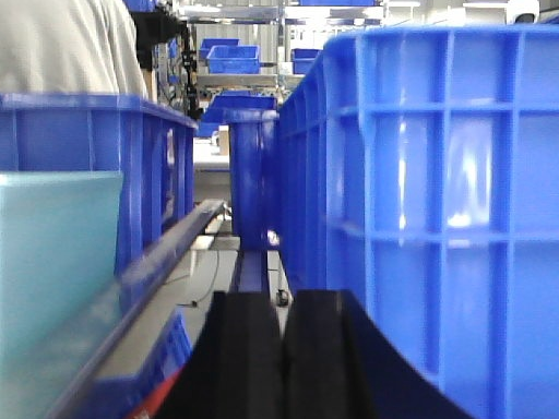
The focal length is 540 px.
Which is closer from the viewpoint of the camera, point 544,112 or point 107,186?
point 544,112

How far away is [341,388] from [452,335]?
170mm

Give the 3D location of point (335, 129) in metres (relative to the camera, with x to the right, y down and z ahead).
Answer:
(0.027, -0.039, 0.259)

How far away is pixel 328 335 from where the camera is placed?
0.099m

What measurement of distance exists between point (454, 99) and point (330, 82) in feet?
0.189

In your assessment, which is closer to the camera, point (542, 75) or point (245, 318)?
point (245, 318)

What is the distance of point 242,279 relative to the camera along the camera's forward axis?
0.571 m

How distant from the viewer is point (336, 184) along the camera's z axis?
26.5cm

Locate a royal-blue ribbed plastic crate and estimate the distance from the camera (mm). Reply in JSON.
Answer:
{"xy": [476, 219], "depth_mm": 233}

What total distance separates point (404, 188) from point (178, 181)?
603 millimetres

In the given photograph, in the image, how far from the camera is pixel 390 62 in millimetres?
223

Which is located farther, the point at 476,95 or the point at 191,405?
the point at 476,95

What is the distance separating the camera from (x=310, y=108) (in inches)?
12.45

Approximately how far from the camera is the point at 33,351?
0.304 metres

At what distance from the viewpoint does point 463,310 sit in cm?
23.9

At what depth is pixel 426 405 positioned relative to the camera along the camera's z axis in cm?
7.8

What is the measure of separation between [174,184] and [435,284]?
583 millimetres

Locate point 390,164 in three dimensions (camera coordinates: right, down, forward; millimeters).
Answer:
(47, -19, 230)
